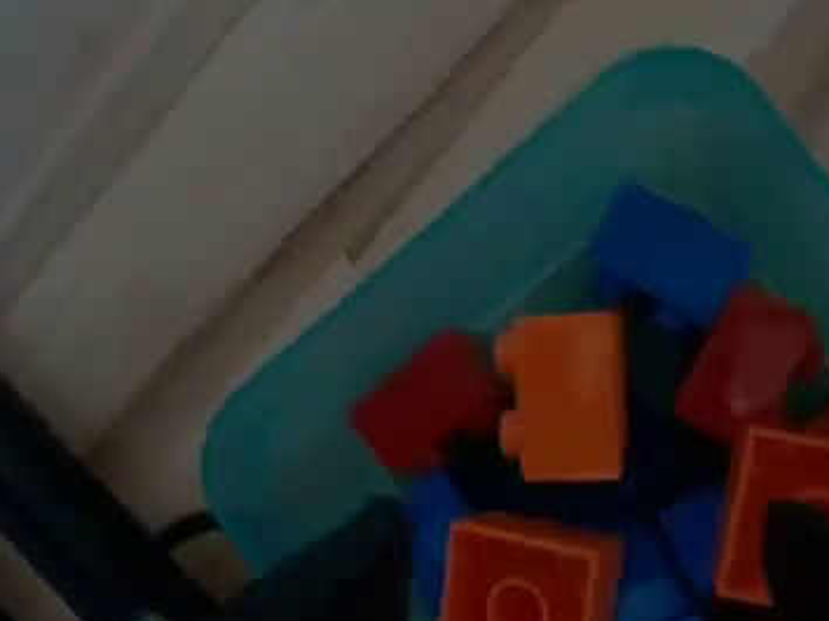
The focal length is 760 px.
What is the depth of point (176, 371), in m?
0.220
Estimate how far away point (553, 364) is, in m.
0.146
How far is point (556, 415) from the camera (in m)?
0.146
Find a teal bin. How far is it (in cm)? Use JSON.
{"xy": [673, 127], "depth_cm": 15.0}
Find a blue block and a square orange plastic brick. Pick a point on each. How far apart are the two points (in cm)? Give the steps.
Blue block: pixel (661, 249), depth ≈ 16.3 cm
Square orange plastic brick: pixel (532, 568), depth ≈ 15.5 cm
Gap in the image plane ≈ 7.2 cm
Depth gap = 16.3 − 15.5 = 0.8 cm
Distance = √(gap in the image plane² + depth gap²) = √(7.2² + 0.8²) = 7.2 cm
